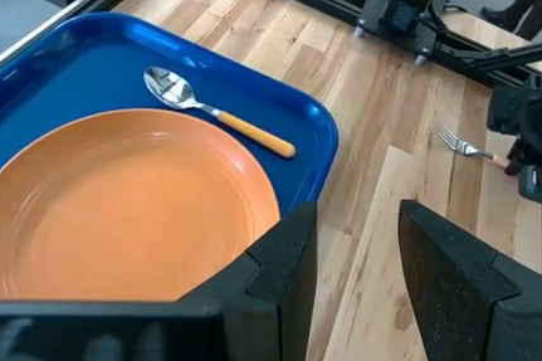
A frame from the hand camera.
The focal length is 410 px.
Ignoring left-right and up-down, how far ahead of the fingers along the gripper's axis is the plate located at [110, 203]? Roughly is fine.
about 25 cm
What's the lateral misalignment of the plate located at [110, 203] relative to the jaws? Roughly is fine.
22 cm left
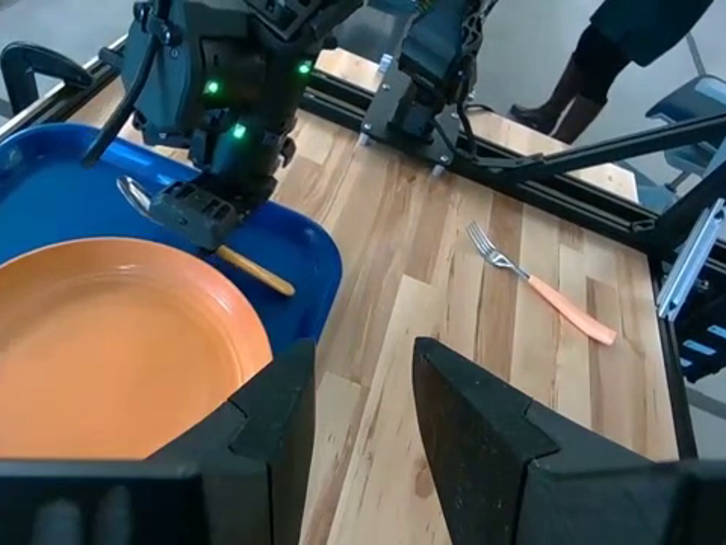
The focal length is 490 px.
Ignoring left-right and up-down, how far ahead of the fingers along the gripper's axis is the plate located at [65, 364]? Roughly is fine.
about 24 cm
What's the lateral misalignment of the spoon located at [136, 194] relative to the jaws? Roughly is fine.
19 cm left
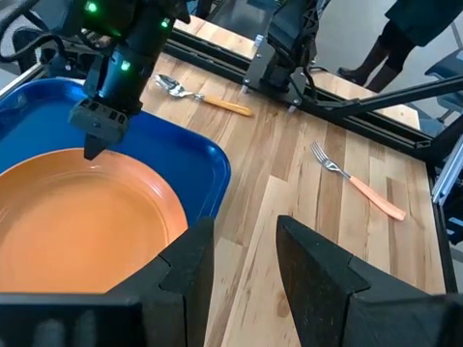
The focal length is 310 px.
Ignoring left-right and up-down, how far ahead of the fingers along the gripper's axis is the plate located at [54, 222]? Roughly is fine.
about 25 cm
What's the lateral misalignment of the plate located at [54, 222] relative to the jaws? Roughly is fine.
22 cm left
